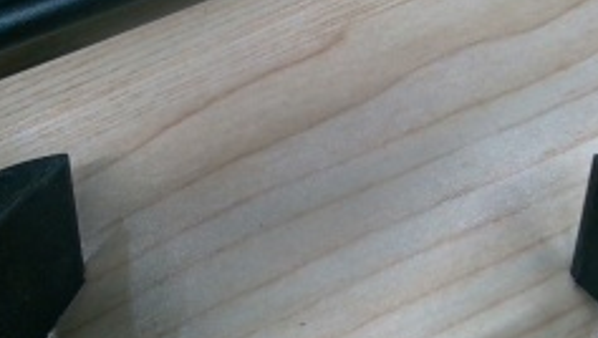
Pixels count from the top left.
- Tell me the distance between the camera and the spot at x=263, y=195. No need to be exact. Say it as you would aloud.
- Fifteen centimetres
- How much is the distance from the spot at x=319, y=87 to the spot at x=66, y=331? No need to be exact. Say it as you would aloud.
- Ten centimetres
- Could you estimate how far the spot at x=66, y=331 is from the camera? No need to be exact. Say it as you would aloud.
- Fourteen centimetres
- Is the spot at x=190, y=314 out past 9 centimetres from the camera? Answer yes or no.
- Yes
- What distance separates the spot at x=286, y=3 from the camera? No need to be exact. Say it as you would aloud.
- Seventeen centimetres
- How far from the camera would you say the spot at x=319, y=87 is? No need to be exact. Say it as you would aloud.
- Sixteen centimetres
- How far is the spot at x=450, y=69 from where the picture was taken? No need to be exact. Say it as you would aloud.
- Seventeen centimetres
- From the camera, how far is the spot at x=195, y=49? No need to be exact. Say it as you would aloud.
- Seventeen centimetres
